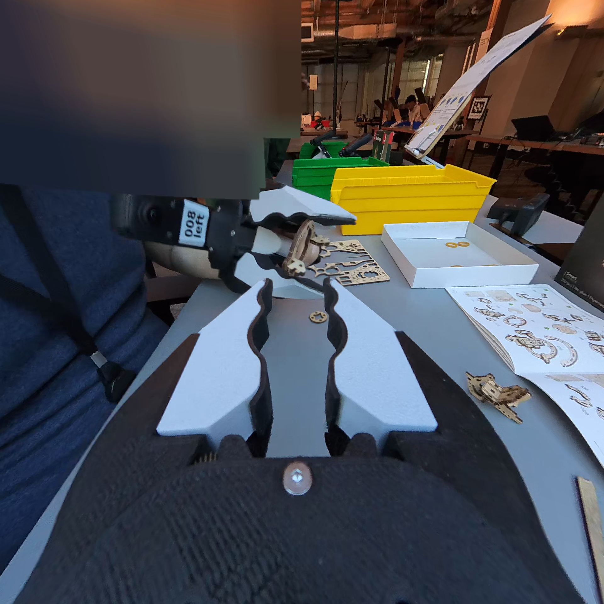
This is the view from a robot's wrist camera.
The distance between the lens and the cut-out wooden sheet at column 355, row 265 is 437 millimetres.
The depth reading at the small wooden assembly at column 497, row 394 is 212 millimetres.
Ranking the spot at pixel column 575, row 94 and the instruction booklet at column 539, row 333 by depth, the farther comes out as the spot at pixel column 575, row 94.
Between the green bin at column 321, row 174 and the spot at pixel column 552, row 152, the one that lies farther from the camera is the spot at pixel column 552, row 152.
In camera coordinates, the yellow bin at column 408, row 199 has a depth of 492 millimetres.
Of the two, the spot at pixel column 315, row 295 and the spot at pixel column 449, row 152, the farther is the spot at pixel column 449, row 152.
